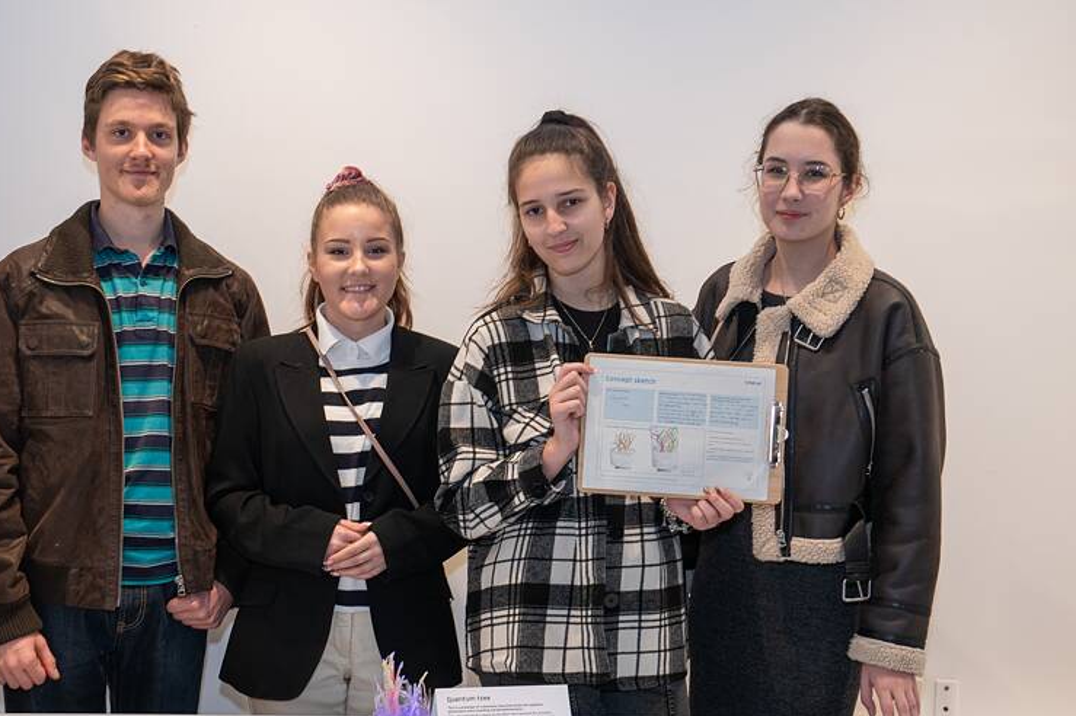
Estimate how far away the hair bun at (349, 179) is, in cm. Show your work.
Opposite edges: (324, 190), (366, 177)
True span ~ 10.5 cm
Apparent span = sqrt((366 - 324)**2 + (190 - 177)**2) = 44 px
Focal length ~ 1180 px
Depth = focal length * true span / apparent span = 1180 * 10.5 / 44 = 281.6 cm
